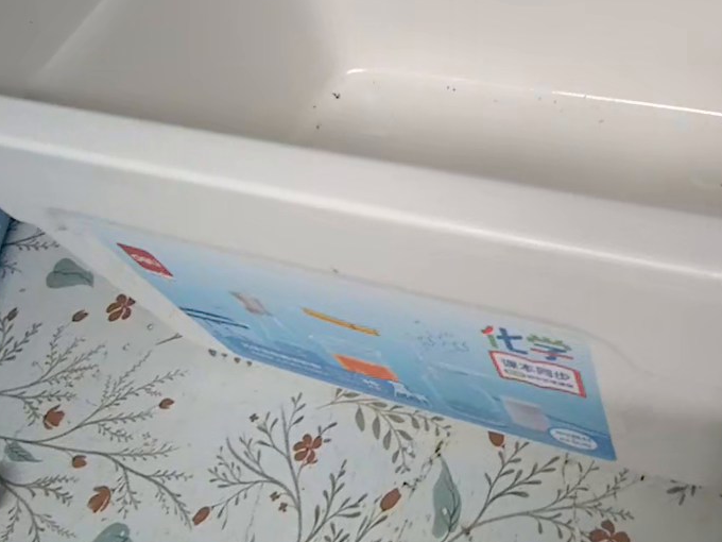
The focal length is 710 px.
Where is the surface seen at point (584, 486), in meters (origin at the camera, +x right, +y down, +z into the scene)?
(0.088, 0.080, 0.268)

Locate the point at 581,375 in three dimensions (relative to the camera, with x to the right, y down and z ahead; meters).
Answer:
(0.065, 0.029, 0.200)

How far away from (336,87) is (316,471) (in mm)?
222

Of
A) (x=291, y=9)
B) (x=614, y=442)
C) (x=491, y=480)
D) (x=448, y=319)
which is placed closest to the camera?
(x=448, y=319)

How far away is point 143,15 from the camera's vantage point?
352 millimetres

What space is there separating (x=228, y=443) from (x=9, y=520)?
0.10 m

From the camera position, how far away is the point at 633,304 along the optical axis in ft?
0.52

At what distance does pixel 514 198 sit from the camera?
136 millimetres

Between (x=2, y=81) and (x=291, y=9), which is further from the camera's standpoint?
(x=291, y=9)

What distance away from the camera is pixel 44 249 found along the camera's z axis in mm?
466

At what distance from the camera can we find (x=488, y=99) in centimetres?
40.4

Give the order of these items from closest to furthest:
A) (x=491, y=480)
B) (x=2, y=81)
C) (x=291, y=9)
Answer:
1. (x=491, y=480)
2. (x=2, y=81)
3. (x=291, y=9)

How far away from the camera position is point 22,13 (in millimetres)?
315

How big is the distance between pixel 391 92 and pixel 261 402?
185mm

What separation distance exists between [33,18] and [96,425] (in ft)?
0.55

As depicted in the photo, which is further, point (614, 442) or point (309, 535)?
point (309, 535)

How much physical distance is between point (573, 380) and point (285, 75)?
0.887 feet

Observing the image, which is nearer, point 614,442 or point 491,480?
point 614,442

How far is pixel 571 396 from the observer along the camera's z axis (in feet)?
0.71

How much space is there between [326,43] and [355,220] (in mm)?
304

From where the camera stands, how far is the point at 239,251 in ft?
0.77

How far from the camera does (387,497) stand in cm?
29.9

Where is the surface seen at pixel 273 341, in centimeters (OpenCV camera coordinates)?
(-3.2, 2.9, 31.3)
